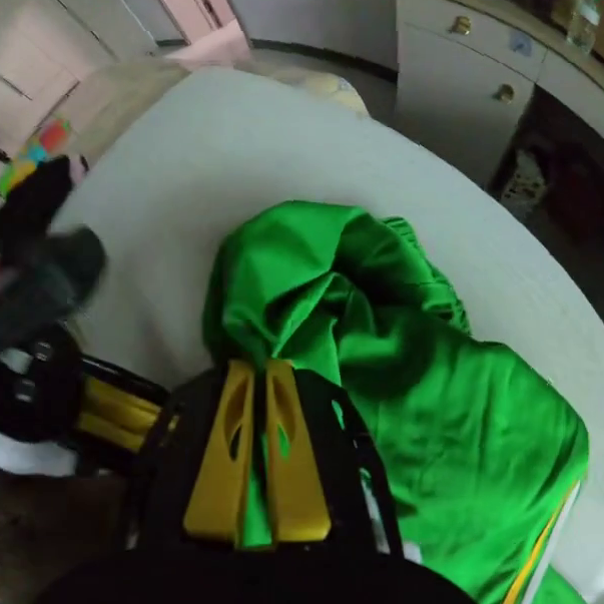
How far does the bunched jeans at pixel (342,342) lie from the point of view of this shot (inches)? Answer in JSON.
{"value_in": null}
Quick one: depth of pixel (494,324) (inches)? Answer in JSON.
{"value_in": 7.8}
